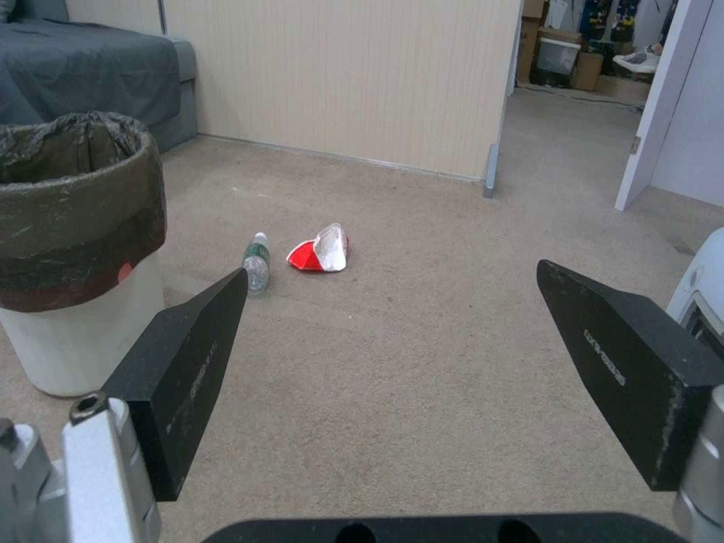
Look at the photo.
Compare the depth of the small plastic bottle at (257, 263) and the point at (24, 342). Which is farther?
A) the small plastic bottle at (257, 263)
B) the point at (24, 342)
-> A)
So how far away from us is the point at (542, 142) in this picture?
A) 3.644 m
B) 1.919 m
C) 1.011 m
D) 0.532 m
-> B)
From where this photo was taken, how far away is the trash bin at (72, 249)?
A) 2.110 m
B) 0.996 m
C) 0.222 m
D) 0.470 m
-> D)
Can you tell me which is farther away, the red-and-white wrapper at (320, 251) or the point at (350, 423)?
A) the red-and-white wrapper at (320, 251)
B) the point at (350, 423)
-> A)
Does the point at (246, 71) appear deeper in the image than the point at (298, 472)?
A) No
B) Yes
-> B)
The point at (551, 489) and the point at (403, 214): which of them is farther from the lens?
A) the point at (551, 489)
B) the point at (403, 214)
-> B)
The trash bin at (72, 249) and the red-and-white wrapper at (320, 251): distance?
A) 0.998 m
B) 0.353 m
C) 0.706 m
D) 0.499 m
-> D)
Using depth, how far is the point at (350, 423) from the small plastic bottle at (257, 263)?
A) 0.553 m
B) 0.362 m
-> B)
